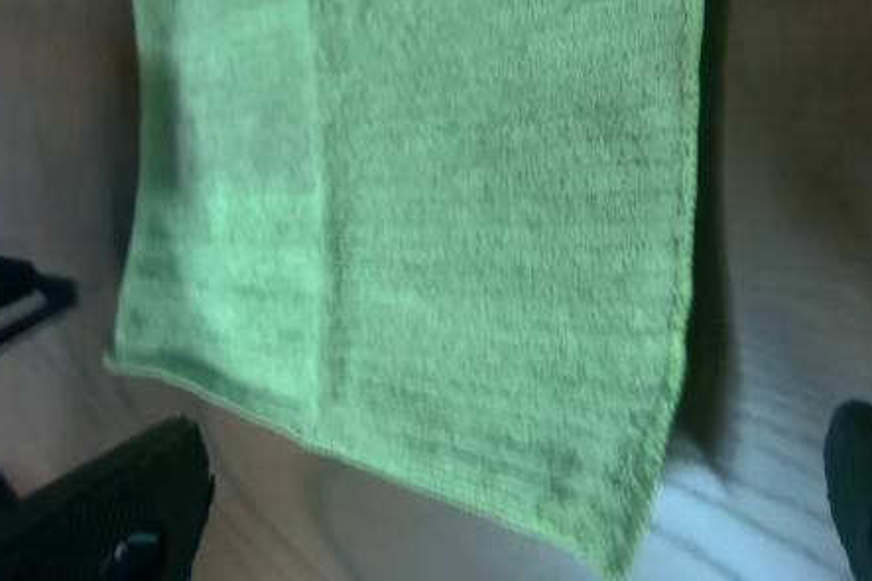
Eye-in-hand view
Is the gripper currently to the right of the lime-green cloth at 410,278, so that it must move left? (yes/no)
yes

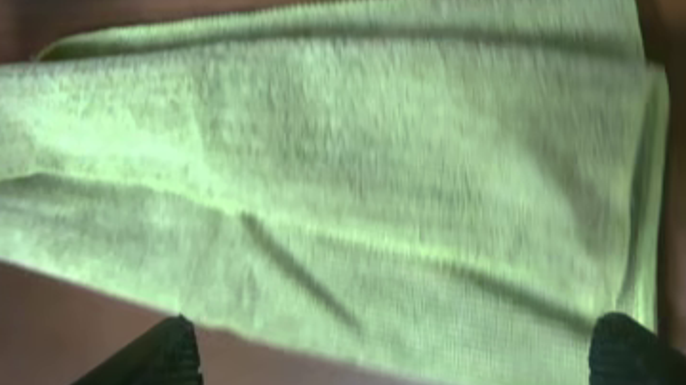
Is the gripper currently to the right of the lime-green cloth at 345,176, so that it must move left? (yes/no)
yes

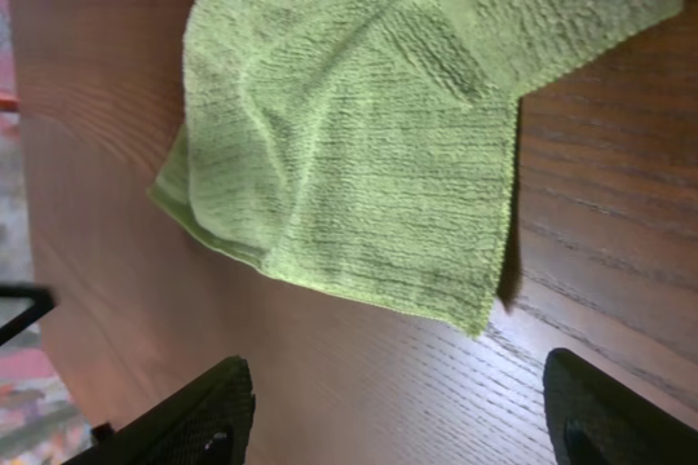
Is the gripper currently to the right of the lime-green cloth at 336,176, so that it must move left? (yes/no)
yes

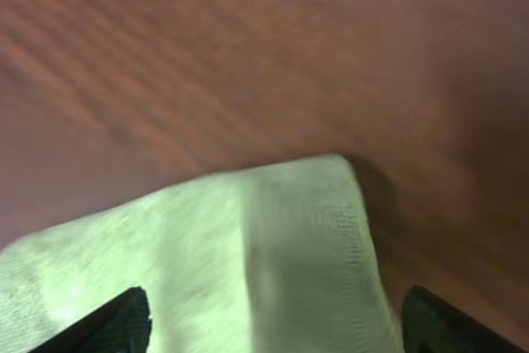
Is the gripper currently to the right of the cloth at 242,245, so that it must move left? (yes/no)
yes

